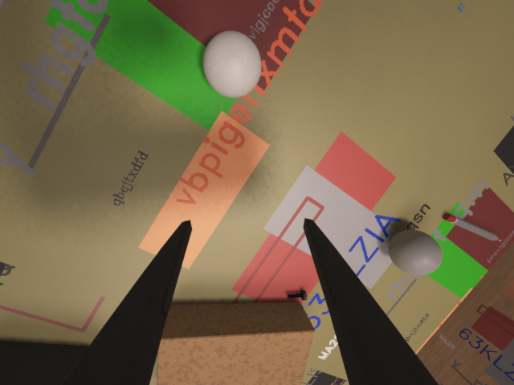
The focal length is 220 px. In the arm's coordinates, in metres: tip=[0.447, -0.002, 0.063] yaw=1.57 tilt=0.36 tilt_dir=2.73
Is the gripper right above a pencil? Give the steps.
Pencil: pixel (470, 227)
Where the gripper would land: (230, 179)
Error right in the picture ≈ 0.258 m
Error up in the picture ≈ -0.064 m
Picture right, in the arm's axes = (cos(yaw), sin(yaw)) = (cos(1.57), sin(1.57)) = (0.001, 1.000)
Picture up, in the arm's axes = (-sin(yaw), cos(yaw)) = (-1.000, 0.001)
Move = error right · picture right + error up · picture up = 0.258 · (0.001, 1.000) + (-0.064) · (-1.000, 0.001) = (0.064, 0.258) m
New position = tip + move = (0.447, -0.002) + (0.064, 0.258) = (0.511, 0.256) m
Distance to move = √(0.064² + 0.258²) = 0.266 m
Lined up (within 0.02 m)? 0.266 ≥ 0.02, so no
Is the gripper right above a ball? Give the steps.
Ball: pixel (232, 64)
Where the gripper would land: (230, 179)
Error right in the picture ≈ 0.001 m
Error up in the picture ≈ 0.075 m
Picture right, in the arm's axes = (cos(yaw), sin(yaw)) = (cos(1.57), sin(1.57)) = (0.001, 1.000)
Picture up, in the arm's axes = (-sin(yaw), cos(yaw)) = (-1.000, 0.001)
Move = error right · picture right + error up · picture up = 0.001 · (0.001, 1.000) + 0.075 · (-1.000, 0.001) = (-0.075, 0.001) m
New position = tip + move = (0.447, -0.002) + (-0.075, 0.001) = (0.372, -0.001) m
Distance to move = √((-0.075)² + 0.001²) = 0.075 m
Lined up (within 0.02 m)? 0.075 ≥ 0.02, so no
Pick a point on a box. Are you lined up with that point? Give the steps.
Box: pixel (234, 344)
Where the gripper would land: (230, 179)
Error right in the picture ≈ -0.004 m
Error up in the picture ≈ -0.134 m
Picture right, in the arm's axes = (cos(yaw), sin(yaw)) = (cos(1.57), sin(1.57)) = (0.001, 1.000)
Picture up, in the arm's axes = (-sin(yaw), cos(yaw)) = (-1.000, 0.001)
Move = error right · picture right + error up · picture up = -0.004 · (0.001, 1.000) + (-0.134) · (-1.000, 0.001) = (0.134, -0.004) m
New position = tip + move = (0.447, -0.002) + (0.134, -0.004) = (0.581, -0.006) m
Distance to move = √(0.134² + (-0.004)²) = 0.134 m
Lined up (within 0.02 m)? 0.134 ≥ 0.02, so no
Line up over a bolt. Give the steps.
Bolt: pixel (299, 295)
Where the gripper would land: (230, 179)
Error right in the picture ≈ 0.064 m
Error up in the picture ≈ -0.122 m
Picture right, in the arm's axes = (cos(yaw), sin(yaw)) = (cos(1.57), sin(1.57)) = (0.001, 1.000)
Picture up, in the arm's axes = (-sin(yaw), cos(yaw)) = (-1.000, 0.001)
Move = error right · picture right + error up · picture up = 0.064 · (0.001, 1.000) + (-0.122) · (-1.000, 0.001) = (0.122, 0.064) m
New position = tip + move = (0.447, -0.002) + (0.122, 0.064) = (0.569, 0.062) m
Distance to move = √(0.122² + 0.064²) = 0.138 m
Already lined up (within 0.02 m)? 0.138 ≥ 0.02, so no
